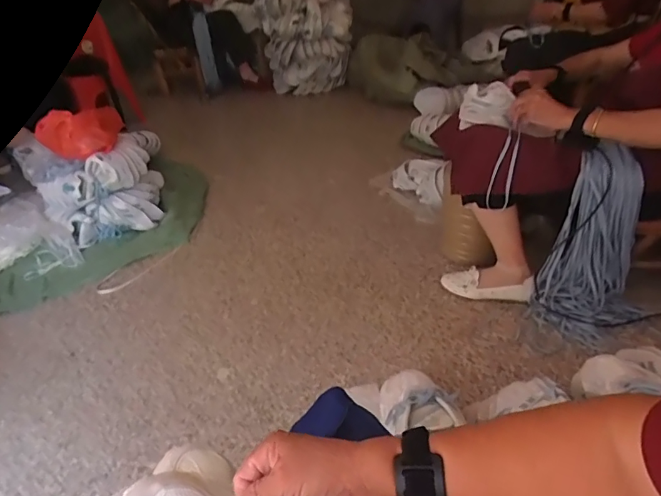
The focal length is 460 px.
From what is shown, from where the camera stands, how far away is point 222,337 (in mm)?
1182

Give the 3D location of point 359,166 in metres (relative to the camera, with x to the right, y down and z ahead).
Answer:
(0.126, -0.359, 2.001)

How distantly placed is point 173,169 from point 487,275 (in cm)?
130.0

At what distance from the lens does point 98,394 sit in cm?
106.0

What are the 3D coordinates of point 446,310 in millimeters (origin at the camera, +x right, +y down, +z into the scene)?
(301, 163, 1188)

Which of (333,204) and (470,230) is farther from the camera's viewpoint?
(333,204)

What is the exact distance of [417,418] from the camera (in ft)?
2.50

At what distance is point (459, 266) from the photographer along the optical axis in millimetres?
1318

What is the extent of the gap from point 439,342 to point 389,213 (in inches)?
24.07

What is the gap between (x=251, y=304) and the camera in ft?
4.13

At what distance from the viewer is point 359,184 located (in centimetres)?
190.5

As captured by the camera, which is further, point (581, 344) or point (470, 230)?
point (470, 230)

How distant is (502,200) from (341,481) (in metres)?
0.85

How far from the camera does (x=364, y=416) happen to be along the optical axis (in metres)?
0.49

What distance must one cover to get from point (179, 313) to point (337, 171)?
40.18 inches

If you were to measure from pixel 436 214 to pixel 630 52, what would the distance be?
64.5 centimetres

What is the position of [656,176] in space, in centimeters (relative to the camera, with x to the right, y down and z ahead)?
(64.5, -14.2, 90.2)

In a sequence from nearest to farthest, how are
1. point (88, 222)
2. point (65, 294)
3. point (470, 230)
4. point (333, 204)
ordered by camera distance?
point (470, 230), point (65, 294), point (88, 222), point (333, 204)

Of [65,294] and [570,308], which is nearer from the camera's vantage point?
[570,308]

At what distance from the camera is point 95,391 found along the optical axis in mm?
1065

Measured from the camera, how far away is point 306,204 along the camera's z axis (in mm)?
1739

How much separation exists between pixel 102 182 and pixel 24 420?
2.448ft

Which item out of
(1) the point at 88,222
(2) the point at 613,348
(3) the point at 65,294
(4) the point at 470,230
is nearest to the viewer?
(2) the point at 613,348
